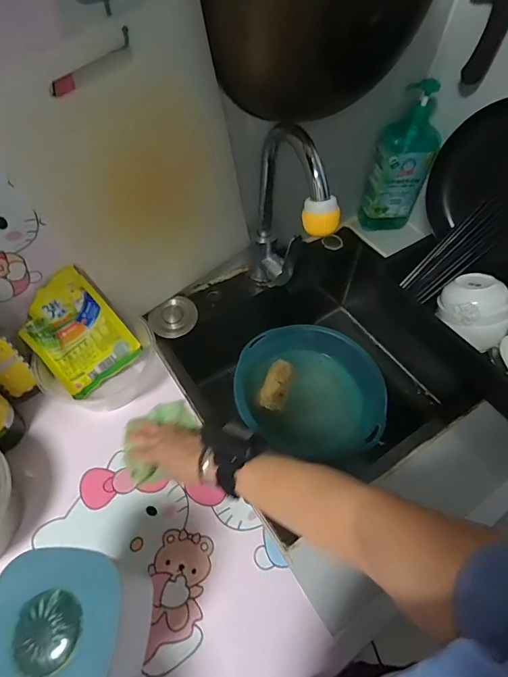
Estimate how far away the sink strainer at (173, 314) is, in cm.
68.9
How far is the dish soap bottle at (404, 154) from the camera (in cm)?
74.7
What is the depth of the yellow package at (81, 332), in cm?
58.3
